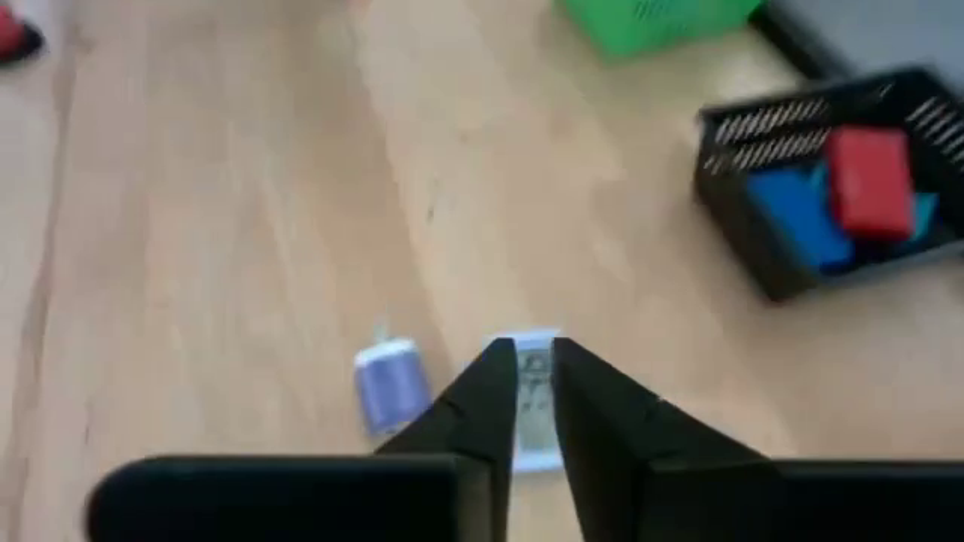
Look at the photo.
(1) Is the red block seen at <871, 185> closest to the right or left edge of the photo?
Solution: right
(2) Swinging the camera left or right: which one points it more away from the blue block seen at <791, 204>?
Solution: left
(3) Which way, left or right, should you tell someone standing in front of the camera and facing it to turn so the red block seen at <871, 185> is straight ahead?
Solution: left
